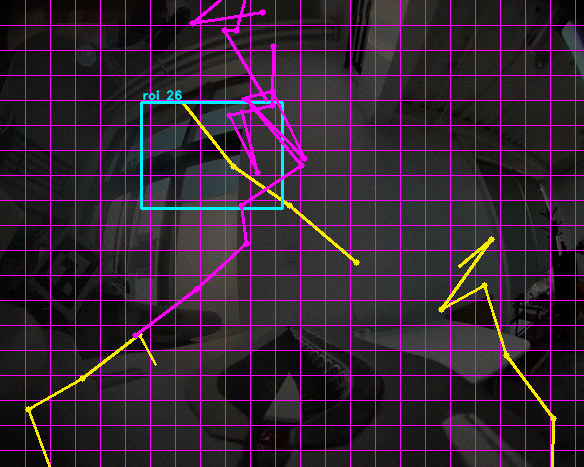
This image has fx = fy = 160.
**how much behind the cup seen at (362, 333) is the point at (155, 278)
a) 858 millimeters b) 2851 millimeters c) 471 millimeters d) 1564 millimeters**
a)

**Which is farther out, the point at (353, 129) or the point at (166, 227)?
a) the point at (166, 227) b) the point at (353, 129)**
a)

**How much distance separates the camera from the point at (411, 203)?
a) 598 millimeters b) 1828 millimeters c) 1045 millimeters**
c)

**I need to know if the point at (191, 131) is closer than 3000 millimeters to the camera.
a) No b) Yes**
b)

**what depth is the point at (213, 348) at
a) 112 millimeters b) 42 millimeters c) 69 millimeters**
c)

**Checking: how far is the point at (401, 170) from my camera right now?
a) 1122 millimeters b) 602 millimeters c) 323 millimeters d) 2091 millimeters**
a)

